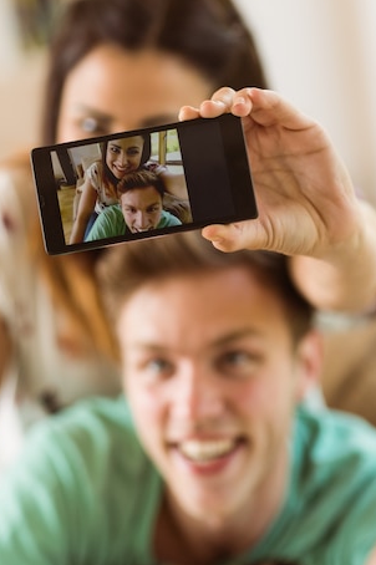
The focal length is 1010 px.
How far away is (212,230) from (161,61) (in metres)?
0.62

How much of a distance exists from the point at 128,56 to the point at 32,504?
0.54 metres

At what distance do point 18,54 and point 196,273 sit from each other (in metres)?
2.91

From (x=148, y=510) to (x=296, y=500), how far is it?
0.55 feet

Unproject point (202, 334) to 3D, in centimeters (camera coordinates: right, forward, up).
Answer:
(1, 104, -5)

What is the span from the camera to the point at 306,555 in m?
1.10

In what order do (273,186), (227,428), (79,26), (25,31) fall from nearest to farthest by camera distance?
(273,186) → (227,428) → (79,26) → (25,31)

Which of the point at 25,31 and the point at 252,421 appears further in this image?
the point at 25,31

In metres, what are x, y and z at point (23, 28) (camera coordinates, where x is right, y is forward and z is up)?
(-0.63, 3.85, 0.97)

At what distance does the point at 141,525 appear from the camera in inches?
44.1

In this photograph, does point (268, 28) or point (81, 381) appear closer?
point (81, 381)

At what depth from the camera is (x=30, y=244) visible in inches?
55.1

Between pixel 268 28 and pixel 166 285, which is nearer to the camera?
pixel 166 285

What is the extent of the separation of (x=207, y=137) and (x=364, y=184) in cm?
361

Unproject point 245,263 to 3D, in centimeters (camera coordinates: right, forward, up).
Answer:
(6, 110, 2)

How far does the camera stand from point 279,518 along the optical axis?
1.13 meters

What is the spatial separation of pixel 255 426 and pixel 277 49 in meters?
3.16

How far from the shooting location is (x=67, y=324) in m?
1.41

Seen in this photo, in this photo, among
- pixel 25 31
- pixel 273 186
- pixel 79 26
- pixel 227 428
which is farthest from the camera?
pixel 25 31

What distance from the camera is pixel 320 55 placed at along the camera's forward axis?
399 cm

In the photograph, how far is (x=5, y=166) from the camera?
58.2 inches

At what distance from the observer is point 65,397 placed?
1.47 meters

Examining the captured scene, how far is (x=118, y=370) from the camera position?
147cm
